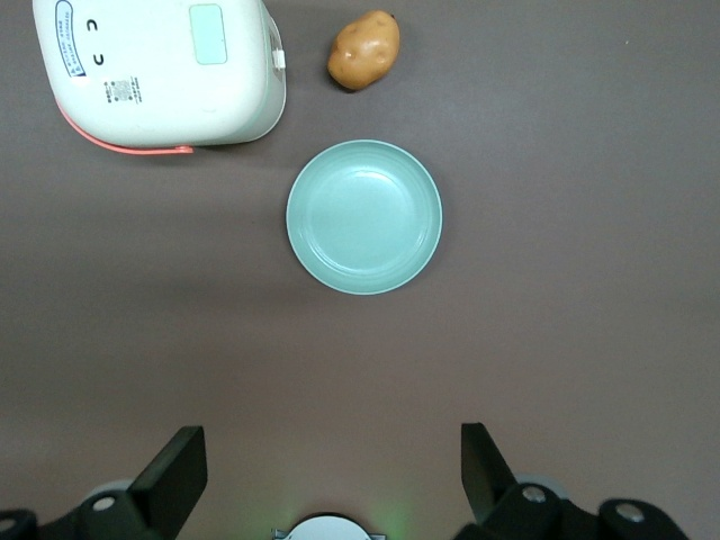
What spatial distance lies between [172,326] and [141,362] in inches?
3.00

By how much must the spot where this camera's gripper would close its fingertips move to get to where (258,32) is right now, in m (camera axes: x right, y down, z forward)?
(-0.082, -0.257, 0.212)

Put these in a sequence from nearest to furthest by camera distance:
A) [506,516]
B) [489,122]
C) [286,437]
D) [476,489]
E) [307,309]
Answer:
1. [506,516]
2. [476,489]
3. [489,122]
4. [307,309]
5. [286,437]

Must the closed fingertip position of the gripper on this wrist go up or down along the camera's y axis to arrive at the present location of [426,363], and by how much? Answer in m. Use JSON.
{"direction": "down", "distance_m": 0.081}

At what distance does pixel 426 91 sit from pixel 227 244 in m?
0.33

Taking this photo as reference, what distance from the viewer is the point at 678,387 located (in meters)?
0.64

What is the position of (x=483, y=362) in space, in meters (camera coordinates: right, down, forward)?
(0.171, 0.133, 0.627)

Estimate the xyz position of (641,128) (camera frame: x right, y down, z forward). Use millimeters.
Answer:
(354, -182, 549)

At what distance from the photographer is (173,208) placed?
1.869 feet

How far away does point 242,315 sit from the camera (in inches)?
23.87

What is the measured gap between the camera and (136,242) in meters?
0.58

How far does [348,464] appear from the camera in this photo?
667mm

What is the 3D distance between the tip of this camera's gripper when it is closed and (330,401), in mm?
506

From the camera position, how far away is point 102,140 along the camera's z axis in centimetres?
38.9

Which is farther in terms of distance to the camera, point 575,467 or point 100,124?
point 575,467

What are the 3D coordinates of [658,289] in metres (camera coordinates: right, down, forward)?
(0.412, 0.027, 0.602)

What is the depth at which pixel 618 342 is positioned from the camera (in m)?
0.62

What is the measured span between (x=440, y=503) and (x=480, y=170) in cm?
51.8

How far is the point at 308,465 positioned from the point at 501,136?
55.1 cm

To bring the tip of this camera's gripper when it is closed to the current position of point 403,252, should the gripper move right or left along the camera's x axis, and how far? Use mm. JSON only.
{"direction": "right", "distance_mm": 60}

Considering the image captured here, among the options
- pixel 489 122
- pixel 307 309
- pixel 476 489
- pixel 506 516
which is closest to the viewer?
pixel 506 516

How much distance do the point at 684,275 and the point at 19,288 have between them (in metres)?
0.92

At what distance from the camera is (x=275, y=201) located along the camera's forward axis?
0.57 metres

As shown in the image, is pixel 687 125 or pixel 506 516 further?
pixel 687 125

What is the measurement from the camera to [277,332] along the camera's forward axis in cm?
61.2

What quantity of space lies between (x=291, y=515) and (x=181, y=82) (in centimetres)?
64.3

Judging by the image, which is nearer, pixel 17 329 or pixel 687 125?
pixel 687 125
